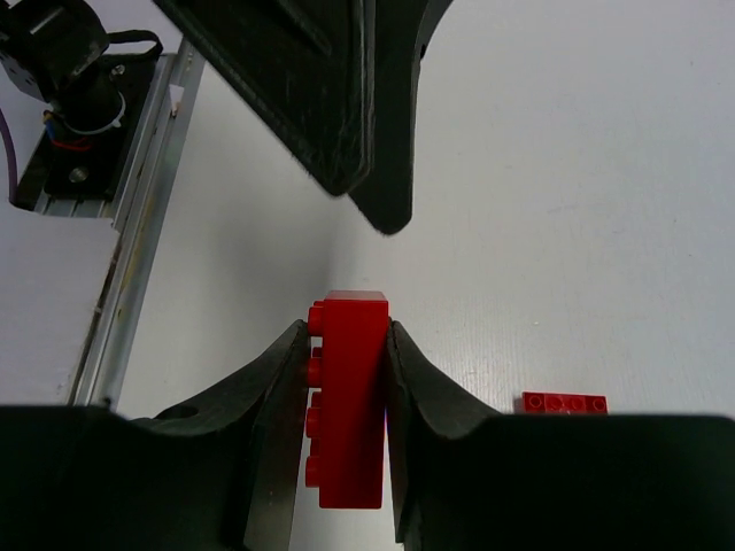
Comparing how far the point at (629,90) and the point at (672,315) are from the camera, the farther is the point at (629,90).
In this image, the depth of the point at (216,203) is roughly 0.450 m.
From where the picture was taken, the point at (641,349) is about 0.375 m away.
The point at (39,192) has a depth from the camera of 0.459 m.
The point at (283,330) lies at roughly 0.393 m from the camera.
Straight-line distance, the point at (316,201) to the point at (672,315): 0.340 m.
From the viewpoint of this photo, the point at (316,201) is 0.447 m away.
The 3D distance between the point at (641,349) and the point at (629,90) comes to 0.304 m.
